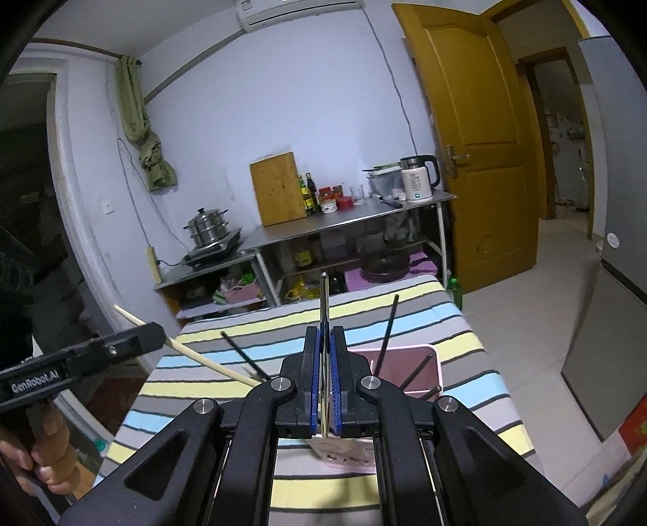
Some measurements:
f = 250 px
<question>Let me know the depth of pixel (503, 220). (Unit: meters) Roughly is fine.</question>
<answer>1.3</answer>
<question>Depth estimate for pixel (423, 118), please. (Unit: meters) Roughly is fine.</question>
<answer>1.4</answer>
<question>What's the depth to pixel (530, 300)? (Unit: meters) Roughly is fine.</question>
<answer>1.2</answer>
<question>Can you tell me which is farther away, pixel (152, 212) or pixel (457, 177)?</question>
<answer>pixel (152, 212)</answer>
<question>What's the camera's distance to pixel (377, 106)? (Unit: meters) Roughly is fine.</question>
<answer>1.4</answer>
